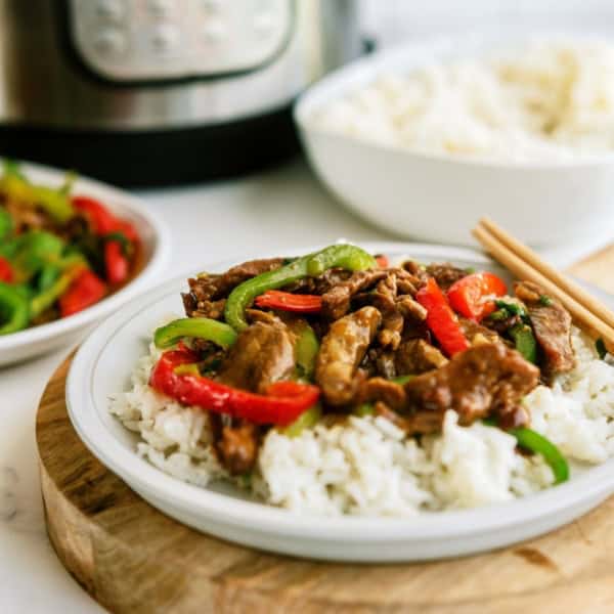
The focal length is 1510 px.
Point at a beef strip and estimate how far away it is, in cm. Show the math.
Position in the image: (473, 389)
Edge pixels: (405, 406), (538, 371)
Size in the image = sqrt((538 - 405)^2 + (406 - 371)^2) = 138 px
True size ≈ 5.2 cm
Depth = focal length * true size / size in the image = 1510 * 5.2 / 138 = 56.9 cm
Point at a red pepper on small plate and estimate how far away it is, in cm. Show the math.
Position in the image: (227, 396)
Edge pixels: (151, 374), (307, 408)
Size in the image = sqrt((307 - 151)^2 + (408 - 374)^2) = 160 px
True size ≈ 6.0 cm
Depth = focal length * true size / size in the image = 1510 * 6.0 / 160 = 56.6 cm
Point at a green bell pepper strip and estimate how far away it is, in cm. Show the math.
Position in the image: (293, 275)
Edge pixels: (225, 308), (361, 249)
Size in the image = sqrt((361 - 225)^2 + (308 - 249)^2) = 148 px
True size ≈ 6.3 cm
Depth = focal length * true size / size in the image = 1510 * 6.3 / 148 = 64.3 cm
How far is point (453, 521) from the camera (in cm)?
52.6
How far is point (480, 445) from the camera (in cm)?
56.1
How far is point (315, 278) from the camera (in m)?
0.639
